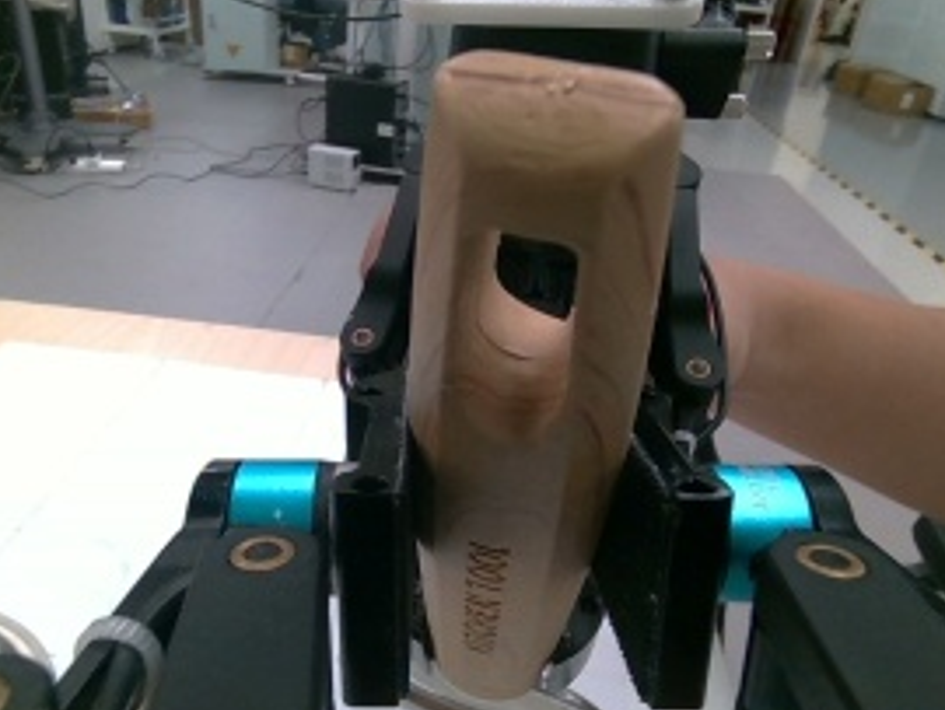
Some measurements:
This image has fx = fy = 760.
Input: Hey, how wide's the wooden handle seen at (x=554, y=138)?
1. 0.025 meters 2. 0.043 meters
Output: 1. 0.025 meters
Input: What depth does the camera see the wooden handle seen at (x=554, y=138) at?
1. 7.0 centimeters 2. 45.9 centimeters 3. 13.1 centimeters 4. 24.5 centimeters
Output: 1. 7.0 centimeters
